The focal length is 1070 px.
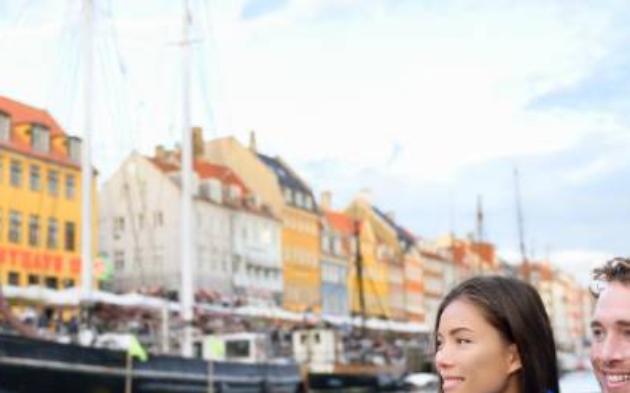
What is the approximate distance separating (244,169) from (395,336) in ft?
52.0

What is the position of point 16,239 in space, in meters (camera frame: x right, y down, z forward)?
(-13.50, 1.94, 47.90)

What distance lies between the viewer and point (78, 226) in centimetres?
5234

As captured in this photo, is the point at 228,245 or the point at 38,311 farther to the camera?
the point at 228,245

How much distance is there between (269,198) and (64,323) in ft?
111

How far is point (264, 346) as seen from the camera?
118ft

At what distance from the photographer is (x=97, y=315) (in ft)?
107

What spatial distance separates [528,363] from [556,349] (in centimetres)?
10

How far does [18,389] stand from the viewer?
25.4 meters

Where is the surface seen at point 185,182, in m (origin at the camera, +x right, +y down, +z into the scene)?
(-4.00, -0.44, 32.92)

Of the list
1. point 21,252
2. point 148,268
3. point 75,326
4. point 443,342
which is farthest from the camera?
point 148,268

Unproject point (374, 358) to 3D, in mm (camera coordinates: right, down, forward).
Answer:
(2688, 7343, 48462)

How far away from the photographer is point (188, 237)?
3185cm

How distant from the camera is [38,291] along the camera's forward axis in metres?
33.8

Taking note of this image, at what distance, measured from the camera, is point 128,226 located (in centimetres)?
6534

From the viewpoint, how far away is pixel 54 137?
53.1 meters

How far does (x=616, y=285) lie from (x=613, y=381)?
0.21m

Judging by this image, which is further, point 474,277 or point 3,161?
point 3,161

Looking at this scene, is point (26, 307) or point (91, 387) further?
point (26, 307)

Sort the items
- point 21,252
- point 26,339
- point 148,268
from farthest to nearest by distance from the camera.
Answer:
1. point 148,268
2. point 21,252
3. point 26,339

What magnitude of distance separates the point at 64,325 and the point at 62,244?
11.9m

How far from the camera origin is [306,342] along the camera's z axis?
4416cm

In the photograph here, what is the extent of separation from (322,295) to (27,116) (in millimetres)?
31871
